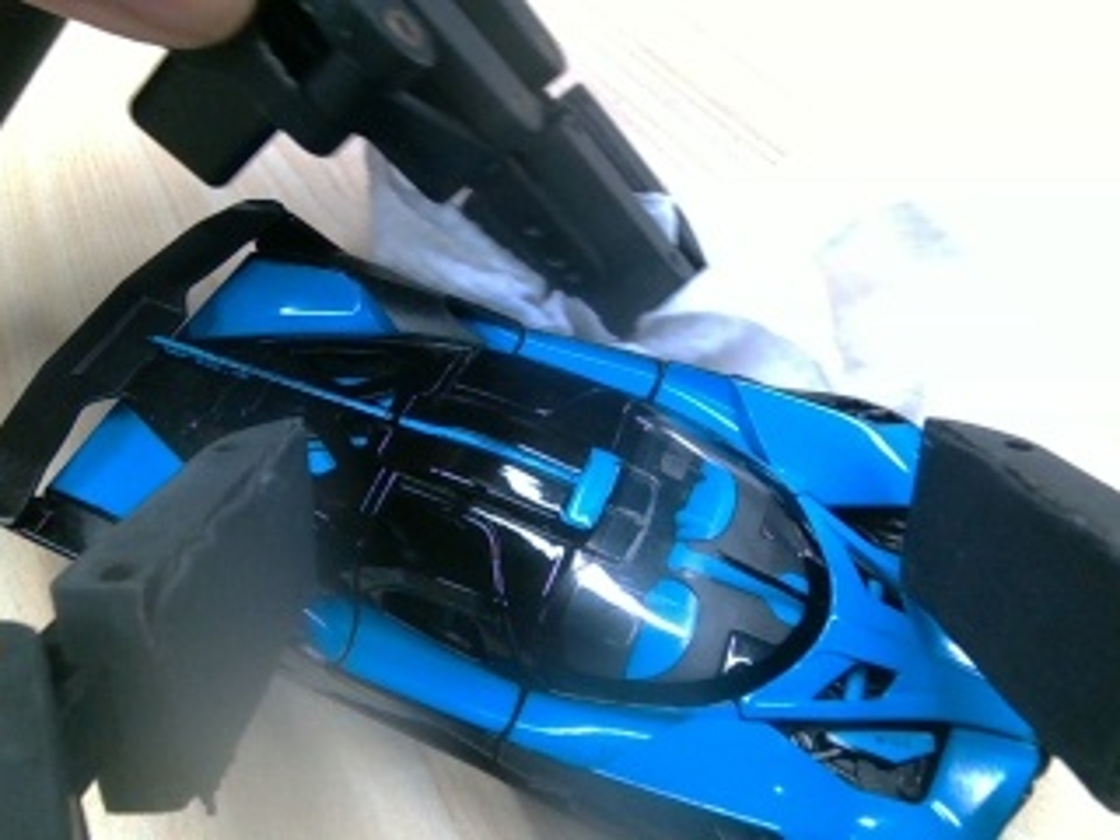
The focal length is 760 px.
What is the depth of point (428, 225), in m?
0.126
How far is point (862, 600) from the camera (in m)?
0.098
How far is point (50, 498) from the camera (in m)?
0.107
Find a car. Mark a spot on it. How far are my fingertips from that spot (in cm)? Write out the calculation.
Where the fingertips would meet: at (605, 463), depth ≈ 11.2 cm
Car: at (610, 603), depth ≈ 9.4 cm
Forward = object depth - fingertip depth = 9.4 - 11.2 = -1.8 cm
Right of the fingertips ≈ -0.1 cm
Down from the fingertips ≈ 1.6 cm
Total distance = √(forward² + right² + down²) = √((-1.8)² + (-0.1)² + 1.6²) = 2.4 cm
